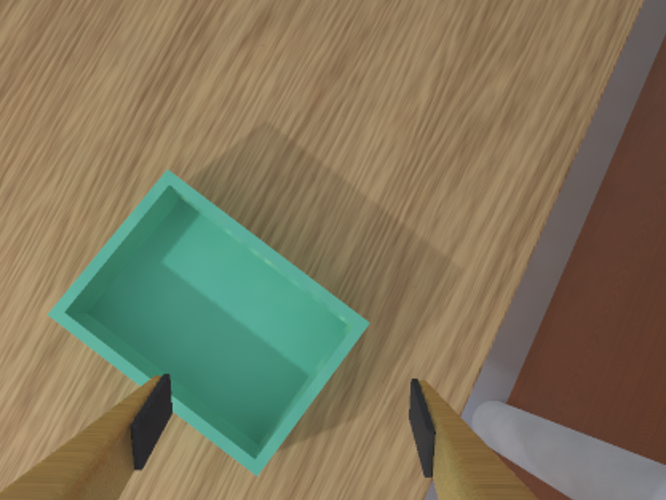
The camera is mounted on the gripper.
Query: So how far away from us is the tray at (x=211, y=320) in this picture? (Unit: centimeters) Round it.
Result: 31 cm
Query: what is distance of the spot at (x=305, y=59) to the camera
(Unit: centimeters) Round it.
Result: 34 cm
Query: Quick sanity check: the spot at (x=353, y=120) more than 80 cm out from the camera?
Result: no
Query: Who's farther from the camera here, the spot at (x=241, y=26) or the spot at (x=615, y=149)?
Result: the spot at (x=615, y=149)
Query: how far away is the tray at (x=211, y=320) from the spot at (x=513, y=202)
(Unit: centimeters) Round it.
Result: 20 cm
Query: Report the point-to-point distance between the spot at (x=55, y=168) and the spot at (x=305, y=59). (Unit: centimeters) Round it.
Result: 17 cm
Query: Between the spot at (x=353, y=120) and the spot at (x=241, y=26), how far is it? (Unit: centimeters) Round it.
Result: 9 cm
